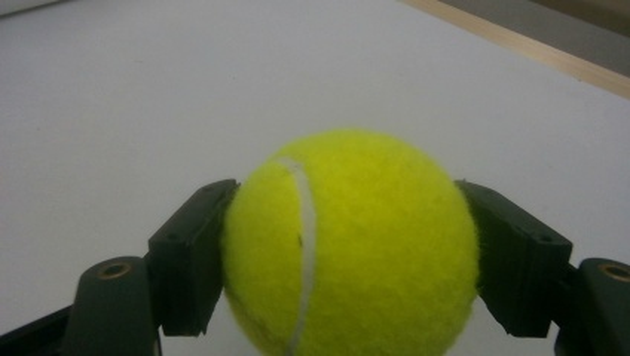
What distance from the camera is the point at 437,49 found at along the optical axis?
31.2cm

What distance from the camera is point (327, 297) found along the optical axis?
63 mm

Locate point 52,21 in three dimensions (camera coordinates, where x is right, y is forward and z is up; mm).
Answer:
(-233, 286, 140)

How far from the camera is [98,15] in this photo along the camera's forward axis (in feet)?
0.979

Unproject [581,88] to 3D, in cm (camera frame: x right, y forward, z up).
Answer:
(24.3, 29.1, 8.2)

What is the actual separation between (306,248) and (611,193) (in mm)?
254

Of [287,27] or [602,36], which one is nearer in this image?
[287,27]

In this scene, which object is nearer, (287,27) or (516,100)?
(516,100)

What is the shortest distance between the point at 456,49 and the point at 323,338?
32.7 centimetres

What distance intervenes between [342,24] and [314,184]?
0.995 ft

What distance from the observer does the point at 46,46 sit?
26.3 centimetres

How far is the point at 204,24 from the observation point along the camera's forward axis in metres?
0.304

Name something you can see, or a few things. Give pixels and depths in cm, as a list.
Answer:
- ball (349, 245): 6.4 cm

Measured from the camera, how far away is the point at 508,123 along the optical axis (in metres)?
0.253

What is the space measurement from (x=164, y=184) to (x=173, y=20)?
0.197 meters

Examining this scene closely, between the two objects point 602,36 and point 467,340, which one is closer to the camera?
point 467,340

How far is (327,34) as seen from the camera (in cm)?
31.0

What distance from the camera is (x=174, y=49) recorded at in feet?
0.905
